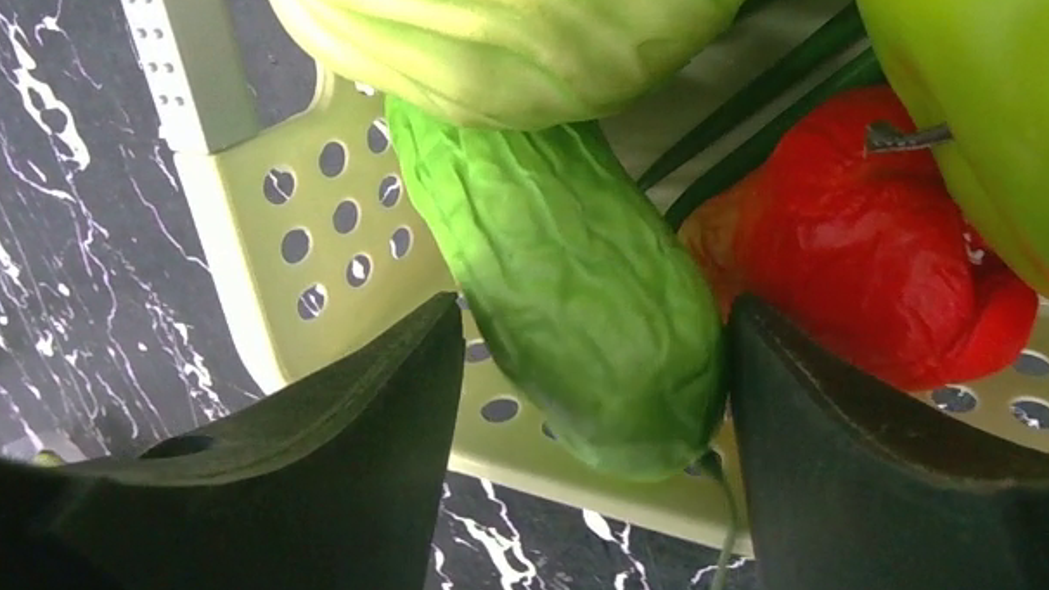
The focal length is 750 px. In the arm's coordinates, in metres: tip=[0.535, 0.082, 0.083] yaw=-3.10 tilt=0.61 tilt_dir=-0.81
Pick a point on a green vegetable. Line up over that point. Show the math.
Green vegetable: pixel (582, 284)
Spot straight below the gripper: (592, 302)
Offset right in the image ≈ 0.009 m
Offset up in the image ≈ 0.019 m
Image right, in the arm's axes = (cos(yaw), sin(yaw)) = (cos(-3.10), sin(-3.10)) = (-0.999, -0.042)
Image up, in the arm's axes = (-sin(yaw), cos(yaw)) = (0.042, -0.999)
Move = offset right × image right + offset up × image up = 0.009 × (-0.999, -0.042) + 0.019 × (0.042, -0.999) = (-0.008, -0.019) m
Goal = tip + move = (0.535, 0.082) + (-0.008, -0.019) = (0.527, 0.063) m
Length of the move = √((-0.008)² + (-0.019)²) = 0.021 m
Lined up before moving (within 0.02 m)? 0.021 ≥ 0.02, so no
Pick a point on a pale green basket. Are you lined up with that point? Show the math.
Pale green basket: pixel (267, 185)
Spot straight below the gripper: (592, 302)
Offset right in the image ≈ -0.069 m
Offset up in the image ≈ 0.018 m
Image right, in the arm's axes = (cos(yaw), sin(yaw)) = (cos(-3.10), sin(-3.10)) = (-0.999, -0.042)
Image up, in the arm's axes = (-sin(yaw), cos(yaw)) = (0.042, -0.999)
Move = offset right × image right + offset up × image up = -0.069 × (-0.999, -0.042) + 0.018 × (0.042, -0.999) = (0.070, -0.015) m
Goal = tip + move = (0.535, 0.082) + (0.070, -0.015) = (0.605, 0.067) m
Length of the move = √(0.070² + (-0.015)²) = 0.072 m
Lined up (within 0.02 m)? 0.072 ≥ 0.02, so no
